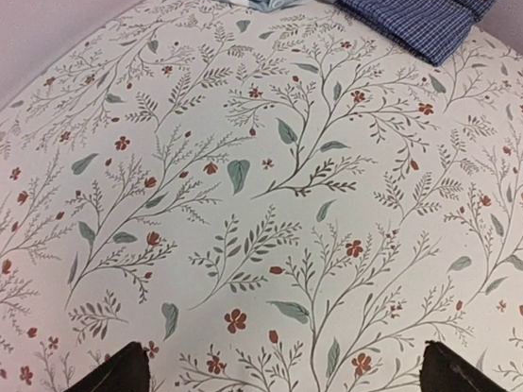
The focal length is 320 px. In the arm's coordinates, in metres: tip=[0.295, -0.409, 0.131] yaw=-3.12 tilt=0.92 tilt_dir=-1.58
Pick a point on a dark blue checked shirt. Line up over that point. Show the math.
Dark blue checked shirt: pixel (426, 14)
Going straight down, the gripper lands at: (279, 358)
Error right in the image: about 0.193 m
Error up in the image: about 0.386 m
Image right, in the arm's axes = (cos(yaw), sin(yaw)) = (cos(-3.12), sin(-3.12)) = (-1.000, -0.022)
Image up, in the arm's axes = (-sin(yaw), cos(yaw)) = (0.022, -1.000)
Move = error right * image right + error up * image up = 0.193 * (-1.000, -0.022) + 0.386 * (0.022, -1.000) = (-0.185, -0.390) m
Target = tip + move = (0.295, -0.409) + (-0.185, -0.390) = (0.110, -0.799) m
Length of the move = sqrt((-0.185)^2 + (-0.390)^2) = 0.432 m
Lined up before the move (within 0.02 m)? 0.432 >= 0.02, so no
